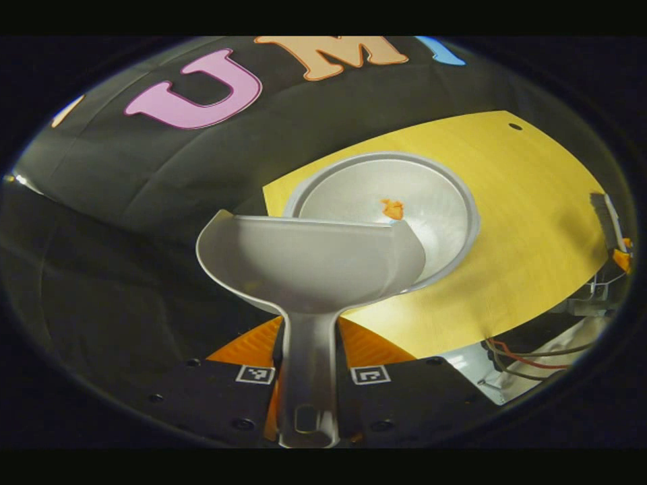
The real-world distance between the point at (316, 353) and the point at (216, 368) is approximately 2.4 inches.
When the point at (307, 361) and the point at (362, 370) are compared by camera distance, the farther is the point at (307, 361).
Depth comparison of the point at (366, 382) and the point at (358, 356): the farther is the point at (358, 356).
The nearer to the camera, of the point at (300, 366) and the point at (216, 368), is the point at (216, 368).
